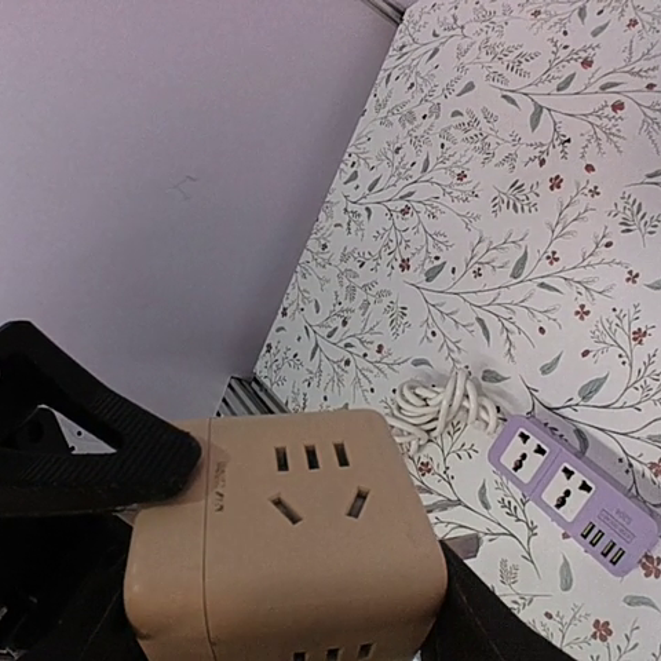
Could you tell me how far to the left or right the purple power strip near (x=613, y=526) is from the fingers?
23.1cm to the right to line up with the purple power strip near (x=613, y=526).
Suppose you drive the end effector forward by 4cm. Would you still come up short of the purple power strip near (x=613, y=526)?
yes
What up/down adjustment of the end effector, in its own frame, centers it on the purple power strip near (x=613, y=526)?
The gripper's vertical error to the purple power strip near (x=613, y=526), expressed in its own frame, is 14.3cm down.
